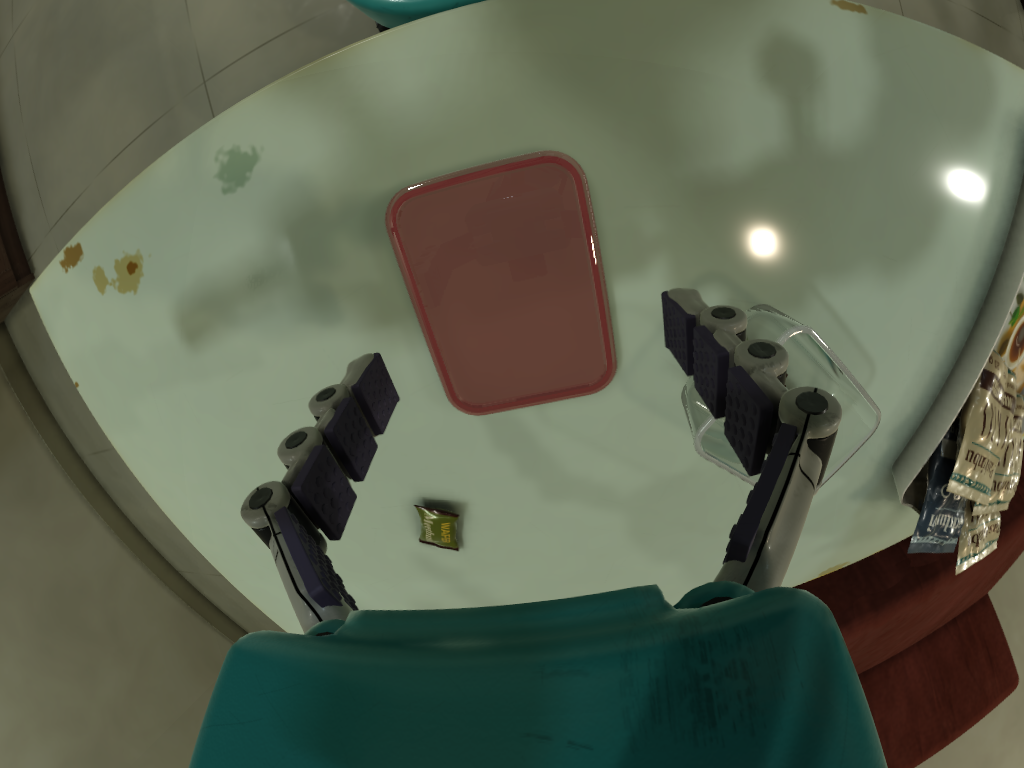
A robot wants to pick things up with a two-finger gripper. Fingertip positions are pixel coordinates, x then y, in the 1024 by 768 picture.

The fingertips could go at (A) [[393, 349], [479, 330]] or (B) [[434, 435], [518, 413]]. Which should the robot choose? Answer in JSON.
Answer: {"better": "A", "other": "misses"}

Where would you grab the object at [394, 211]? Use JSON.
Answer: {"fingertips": [[537, 296], [649, 289]]}

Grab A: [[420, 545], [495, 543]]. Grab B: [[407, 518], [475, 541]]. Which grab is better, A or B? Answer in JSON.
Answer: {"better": "B", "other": "slips"}

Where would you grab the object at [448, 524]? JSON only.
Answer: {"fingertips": [[396, 516], [482, 527]]}

